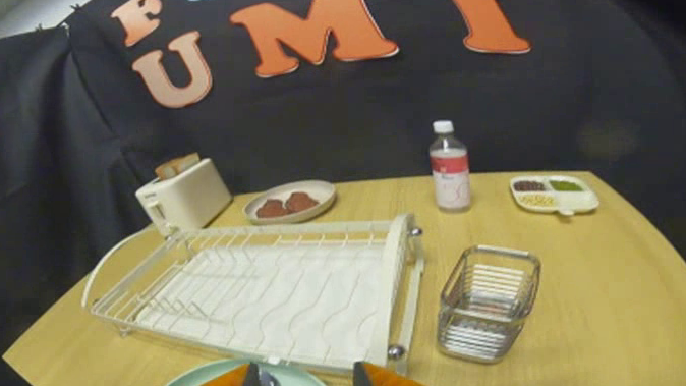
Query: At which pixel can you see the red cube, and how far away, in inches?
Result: There isn't a red cube in this view.
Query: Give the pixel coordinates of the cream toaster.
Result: column 183, row 194
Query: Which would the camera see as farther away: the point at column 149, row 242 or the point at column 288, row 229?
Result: The point at column 149, row 242, it's more distant.
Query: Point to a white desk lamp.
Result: I can't spot any white desk lamp.
